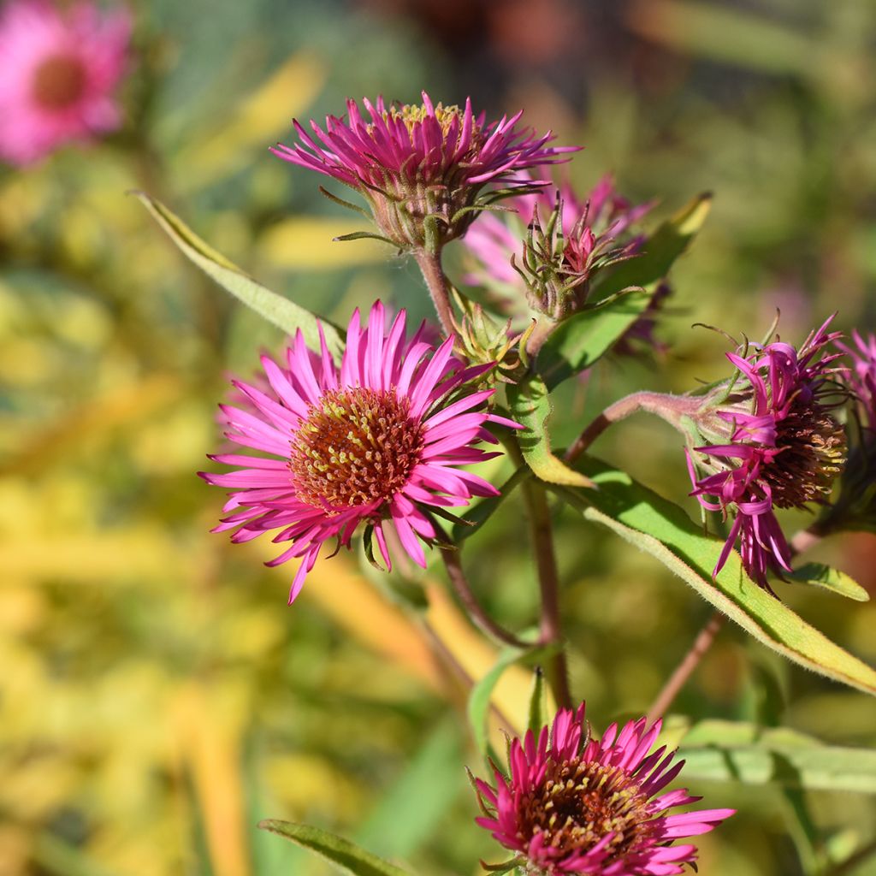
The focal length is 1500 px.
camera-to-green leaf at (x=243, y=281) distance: 18.7 centimeters
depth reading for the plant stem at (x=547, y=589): 19.3 centimeters
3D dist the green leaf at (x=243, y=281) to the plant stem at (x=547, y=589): 5.5 centimeters
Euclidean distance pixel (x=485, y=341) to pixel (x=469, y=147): 2.3 centimeters
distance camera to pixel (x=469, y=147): 17.8 centimeters
